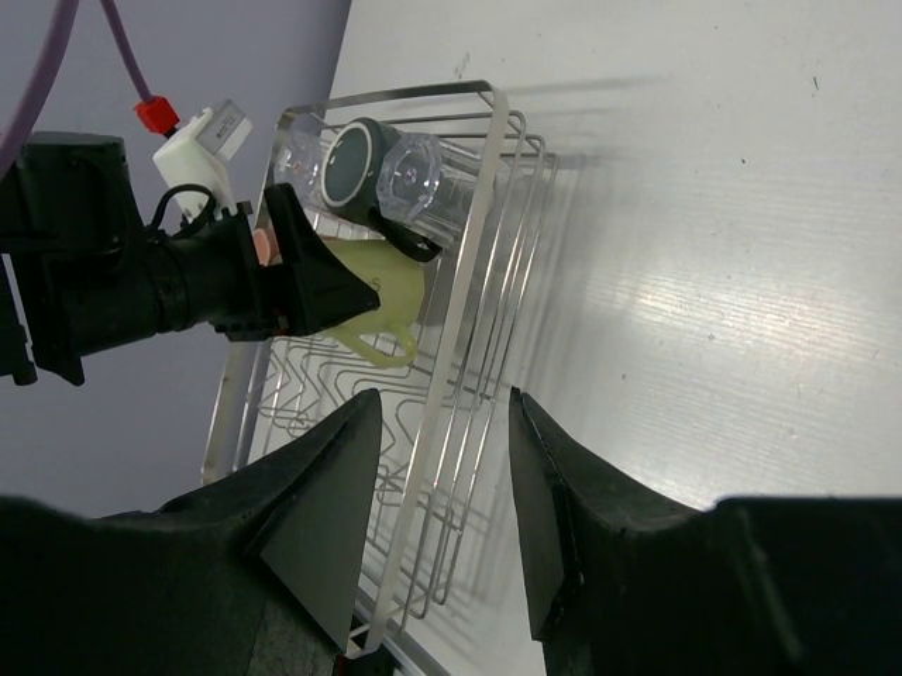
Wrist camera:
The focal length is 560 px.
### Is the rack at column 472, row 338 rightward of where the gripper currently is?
Yep

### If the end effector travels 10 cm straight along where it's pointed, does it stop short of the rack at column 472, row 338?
Yep

